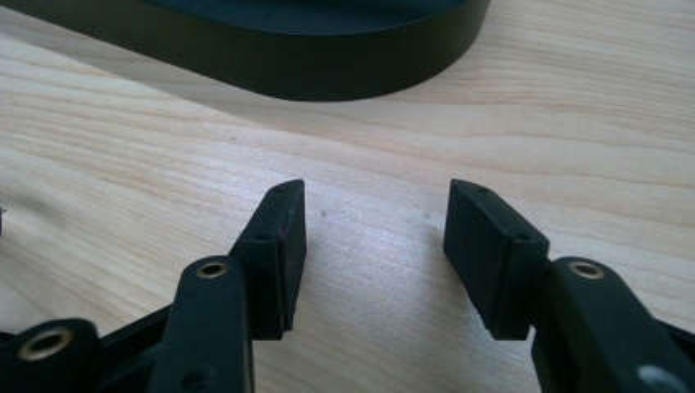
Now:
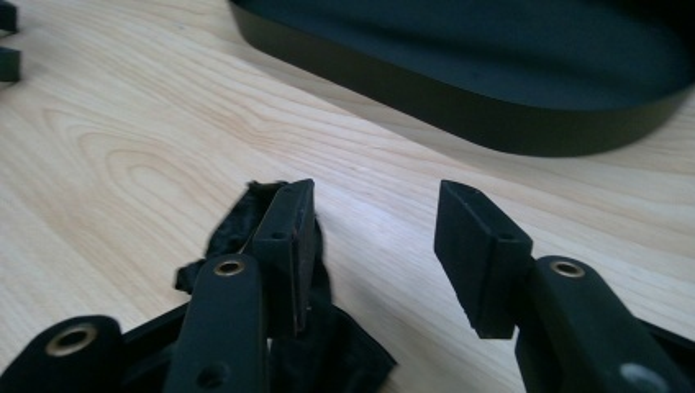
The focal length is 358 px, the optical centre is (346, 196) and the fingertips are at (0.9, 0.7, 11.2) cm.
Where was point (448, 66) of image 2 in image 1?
[236, 8]
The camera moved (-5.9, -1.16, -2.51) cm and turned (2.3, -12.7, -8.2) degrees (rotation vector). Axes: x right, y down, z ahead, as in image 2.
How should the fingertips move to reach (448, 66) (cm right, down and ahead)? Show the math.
In image 1: (236, 8)
Lens distortion: small
Corrected for the turn = (236, 8) rotated by (-2.3, 12.7, 8.2) degrees = (345, 24)
Parallax in x = 345 - 448 = -103 px
Pixels from centre = 345 - 346 = -1 px
Depth = (focal length · move right - pixels from centre · move ahead) / parallax = (358 · (-5.9) - (-1) · (-2.51)) / (-103) = (-2112.2 - 2.51) / (-103) = -2114.71 / (-103) = 20.5 cm
Right of the camera = (x - centre x) · depth / focal length = (448 - 346) · 20.5 / 358 = 5.8 cm
Down from the camera = (y - centre y) · depth / focal length = (66 - 196) · 20.5 / 358 = -7.4 cm
Offset = (right, down, depth) - fingertips = (5.8, -7.4, 20.5) - (0.9, 0.7, 11.2) = (4.9, -8.1, 9.3) cm
Would closing now pinch that exact spot? no
